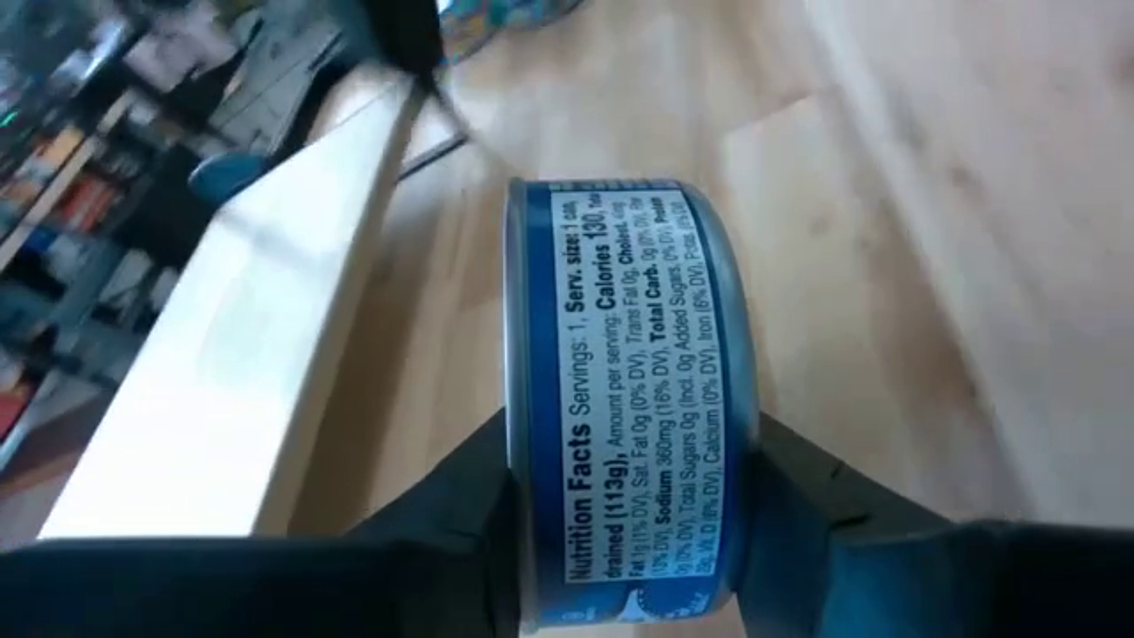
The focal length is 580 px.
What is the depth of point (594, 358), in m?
0.077
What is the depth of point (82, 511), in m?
0.268
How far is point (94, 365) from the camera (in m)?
3.186
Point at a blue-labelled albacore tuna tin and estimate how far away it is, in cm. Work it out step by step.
Location: (628, 342)
Opposite edges: (506, 405), (756, 394)
Span in pixels = √((756 − 506)² + (405 − 394)²) = 250 px
Actual span ≈ 3.4 cm
Depth = focal length × actual span ÷ span in pixels = 580 × 3.4 ÷ 250 = 7.9 cm
